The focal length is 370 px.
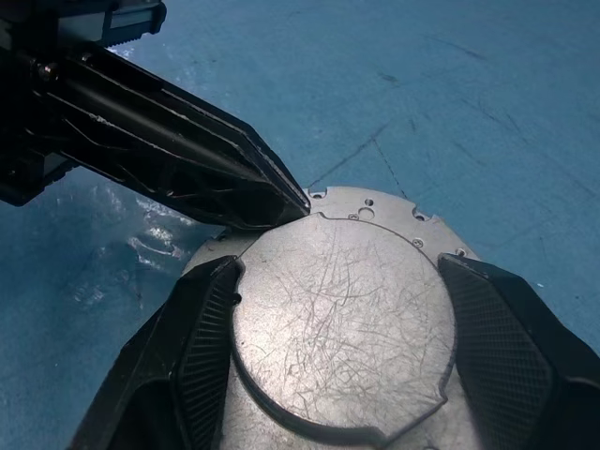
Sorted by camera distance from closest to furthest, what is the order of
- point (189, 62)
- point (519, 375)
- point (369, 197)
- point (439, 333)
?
point (519, 375) < point (439, 333) < point (369, 197) < point (189, 62)

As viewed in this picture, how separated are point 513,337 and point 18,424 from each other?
14.3 cm

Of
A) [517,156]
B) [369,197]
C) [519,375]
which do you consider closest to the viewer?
[519,375]

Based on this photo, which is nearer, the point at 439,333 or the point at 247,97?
the point at 439,333

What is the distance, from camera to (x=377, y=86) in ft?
0.733

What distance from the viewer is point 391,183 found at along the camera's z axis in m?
0.180

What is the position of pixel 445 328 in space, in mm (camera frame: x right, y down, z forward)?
(36, 24, 87)

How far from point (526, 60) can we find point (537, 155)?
9.2 cm

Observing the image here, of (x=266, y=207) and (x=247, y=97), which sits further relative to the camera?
(x=247, y=97)

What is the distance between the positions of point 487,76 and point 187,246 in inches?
8.36

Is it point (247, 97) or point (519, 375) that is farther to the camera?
point (247, 97)

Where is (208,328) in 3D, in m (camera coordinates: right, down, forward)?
(-0.018, 0.021, 0.075)

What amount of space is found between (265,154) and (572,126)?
0.200 metres

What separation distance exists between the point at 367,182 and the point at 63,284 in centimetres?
13.9

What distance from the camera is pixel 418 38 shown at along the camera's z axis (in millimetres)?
254

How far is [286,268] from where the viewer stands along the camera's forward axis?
0.317 feet

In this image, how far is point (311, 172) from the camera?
183mm

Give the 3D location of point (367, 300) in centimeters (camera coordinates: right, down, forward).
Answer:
(1.8, 1.8, 9.0)

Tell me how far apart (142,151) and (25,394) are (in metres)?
0.095

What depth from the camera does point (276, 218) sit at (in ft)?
0.345

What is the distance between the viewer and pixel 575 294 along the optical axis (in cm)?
14.7

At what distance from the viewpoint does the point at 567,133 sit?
205mm

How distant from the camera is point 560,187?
0.182 meters
